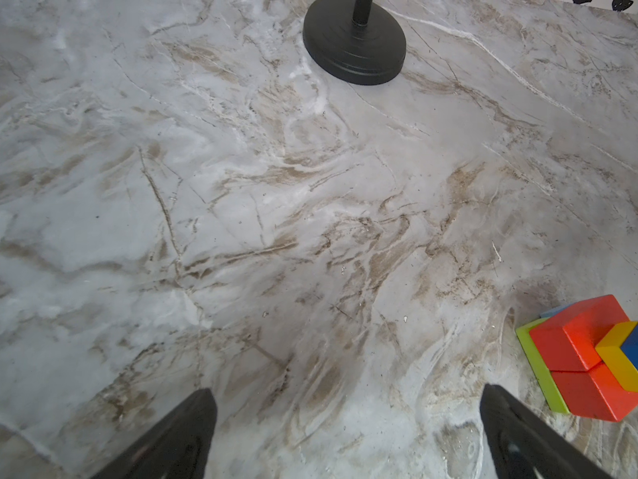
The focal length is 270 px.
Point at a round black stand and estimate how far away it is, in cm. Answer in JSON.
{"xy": [353, 37], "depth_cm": 27.8}
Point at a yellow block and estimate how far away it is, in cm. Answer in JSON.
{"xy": [624, 371], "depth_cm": 16.9}
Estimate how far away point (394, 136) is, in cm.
26.9
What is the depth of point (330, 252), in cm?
21.4
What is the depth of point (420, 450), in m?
0.180
